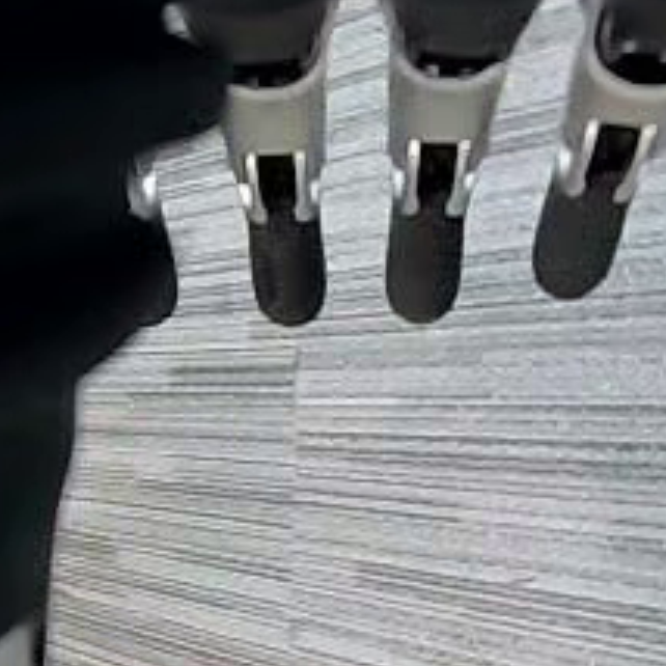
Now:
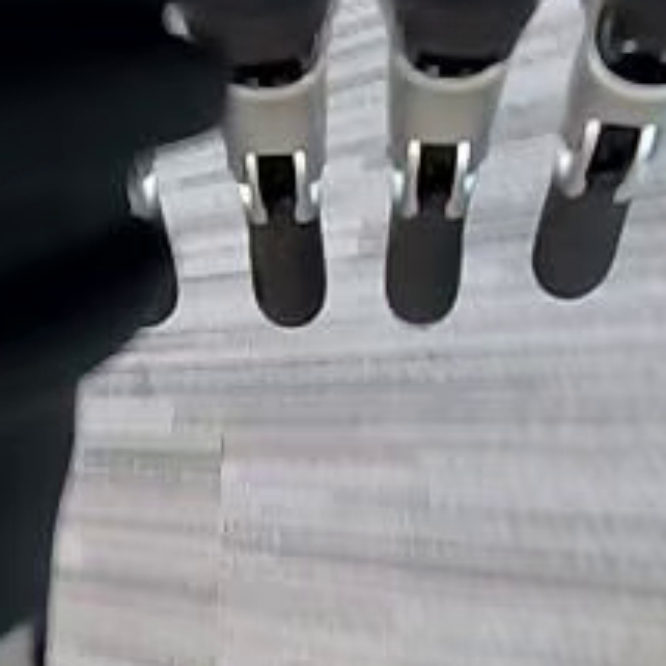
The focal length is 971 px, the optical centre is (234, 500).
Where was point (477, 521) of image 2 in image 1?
[540, 414]
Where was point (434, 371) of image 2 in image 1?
[500, 268]
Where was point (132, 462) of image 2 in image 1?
[212, 378]
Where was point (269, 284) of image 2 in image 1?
on the gripper
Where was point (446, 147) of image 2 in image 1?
on the gripper
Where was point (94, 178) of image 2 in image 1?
on the gripper
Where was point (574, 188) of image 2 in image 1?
on the gripper
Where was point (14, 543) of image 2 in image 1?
on the gripper
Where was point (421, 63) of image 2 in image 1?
on the gripper
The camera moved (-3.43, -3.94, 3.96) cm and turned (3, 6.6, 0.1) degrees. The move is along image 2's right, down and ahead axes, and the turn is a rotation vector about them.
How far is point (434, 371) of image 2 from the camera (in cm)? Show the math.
Match in image 1: (500, 268)
Lens distortion: small
With the camera's turn undone = (500, 268) rotated by (-3, -6.6, -0.1) degrees = (380, 326)
Parallax in x = 380 - 434 = -54 px
Pixels from centre = 380 - 234 = 146 px
Depth = (focal length × move right - pixels from centre × move ahead) / parallax = (971 × (-3.43) - 146 × 3.96) / (-54) = (-3330.53 - 578.16) / (-54) = -3908.69 / (-54) = 72.4 cm
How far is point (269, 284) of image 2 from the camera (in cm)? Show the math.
Match in image 1: it moves with the camera, so can't triangulate
Depth ≈ 19.9 cm
